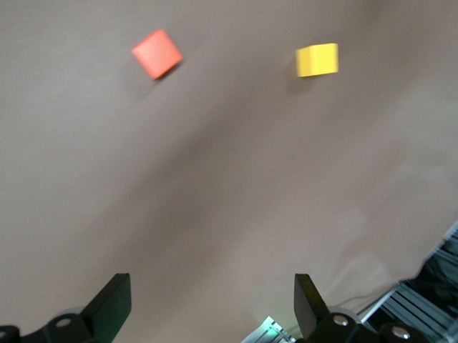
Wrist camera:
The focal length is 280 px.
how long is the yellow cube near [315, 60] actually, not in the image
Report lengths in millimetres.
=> 73 mm.
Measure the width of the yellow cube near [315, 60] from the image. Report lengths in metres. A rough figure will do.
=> 0.05 m.
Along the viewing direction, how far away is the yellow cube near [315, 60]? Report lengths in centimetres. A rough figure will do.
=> 50 cm.
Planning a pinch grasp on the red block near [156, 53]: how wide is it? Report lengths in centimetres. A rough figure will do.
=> 6 cm.
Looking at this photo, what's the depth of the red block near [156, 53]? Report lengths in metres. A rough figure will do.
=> 0.40 m.
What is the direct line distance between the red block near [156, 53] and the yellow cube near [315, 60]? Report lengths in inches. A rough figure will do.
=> 11 in.
